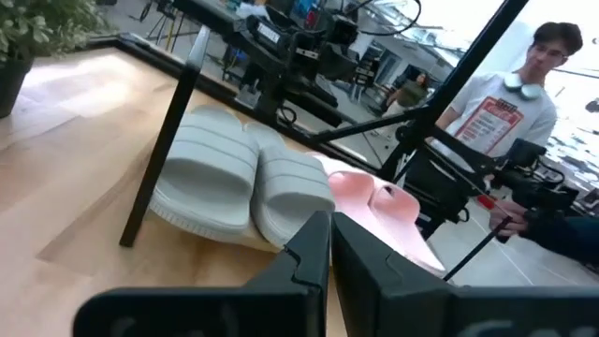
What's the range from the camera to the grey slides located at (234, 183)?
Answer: ~0.264 m
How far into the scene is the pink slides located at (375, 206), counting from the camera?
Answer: ~0.435 m
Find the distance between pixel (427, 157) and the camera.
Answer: ~0.850 m
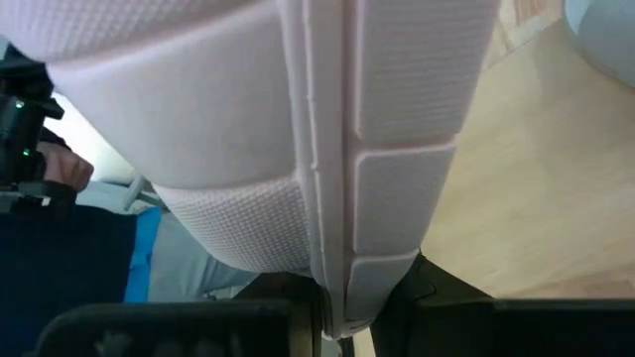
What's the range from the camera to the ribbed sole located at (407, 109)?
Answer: ~0.049 m
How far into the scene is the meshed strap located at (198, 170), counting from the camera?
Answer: ~0.055 m
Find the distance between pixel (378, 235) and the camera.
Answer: ~0.063 m
